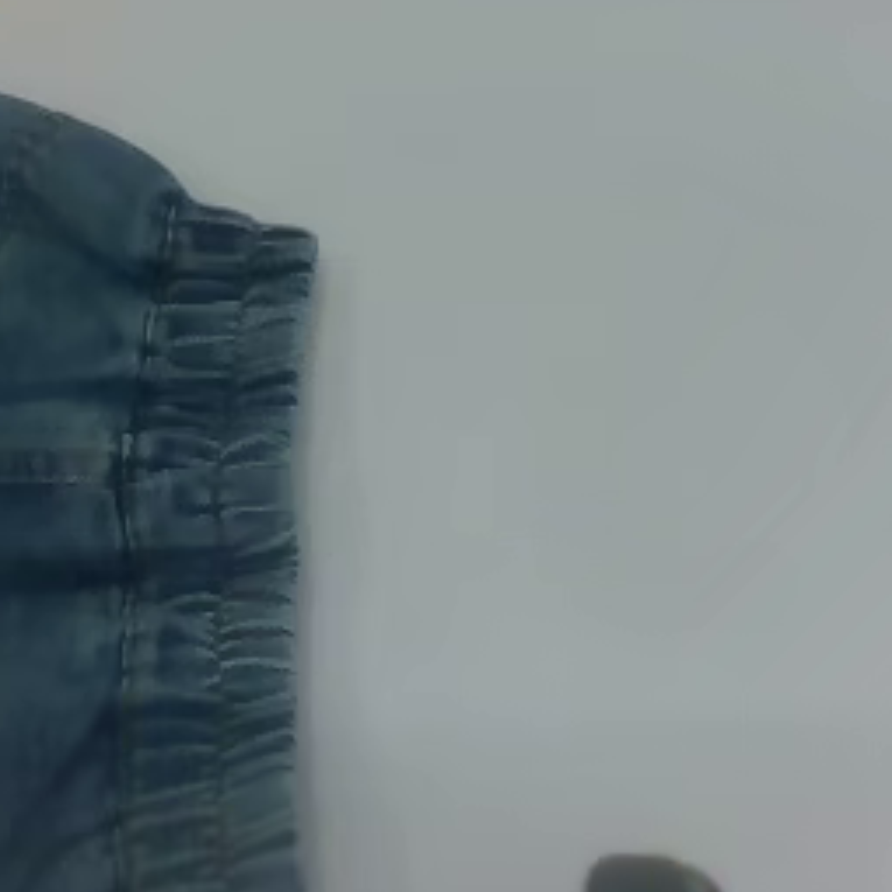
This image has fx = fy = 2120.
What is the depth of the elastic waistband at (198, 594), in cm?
52.0
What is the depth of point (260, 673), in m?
0.51
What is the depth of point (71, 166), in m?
0.62
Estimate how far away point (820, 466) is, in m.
0.56
